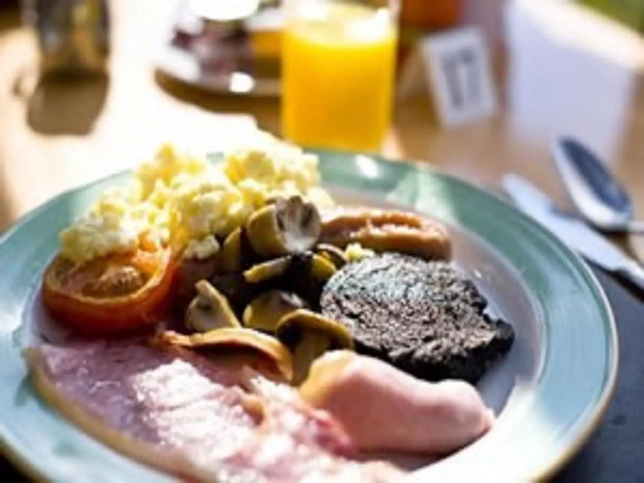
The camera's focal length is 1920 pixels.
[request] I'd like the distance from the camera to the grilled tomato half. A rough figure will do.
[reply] about 0.84 metres
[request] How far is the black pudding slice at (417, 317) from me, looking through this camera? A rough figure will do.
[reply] about 0.84 metres
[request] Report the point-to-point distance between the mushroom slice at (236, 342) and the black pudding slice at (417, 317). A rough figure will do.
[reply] about 0.08 metres
